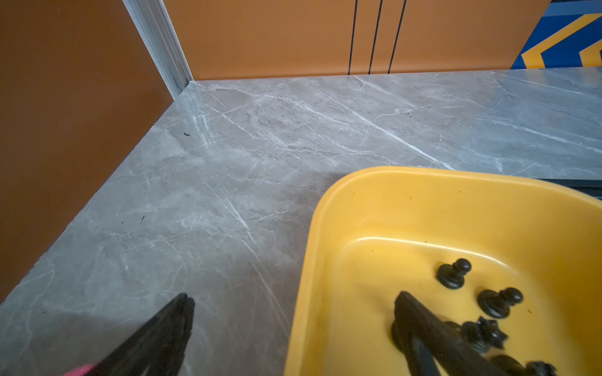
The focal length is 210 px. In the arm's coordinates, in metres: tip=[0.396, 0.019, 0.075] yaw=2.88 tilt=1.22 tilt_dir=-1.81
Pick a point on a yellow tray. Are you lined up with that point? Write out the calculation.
Yellow tray: pixel (398, 221)
Spot straight below the gripper: (291, 306)
Error right in the image ~ 0.078 m
Error up in the image ~ 0.061 m
Image right, in the arm's axes = (cos(yaw), sin(yaw)) = (cos(2.88), sin(2.88)) = (-0.966, 0.259)
Image up, in the arm's axes = (-sin(yaw), cos(yaw)) = (-0.259, -0.966)
Move = error right * image right + error up * image up = 0.078 * (-0.966, 0.259) + 0.061 * (-0.259, -0.966) = (-0.091, -0.039) m
New position = tip + move = (0.396, 0.019) + (-0.091, -0.039) = (0.305, -0.020) m
Distance to move = sqrt((-0.091)**2 + (-0.039)**2) = 0.099 m
Lined up (within 0.02 m)? 0.099 >= 0.02, so no
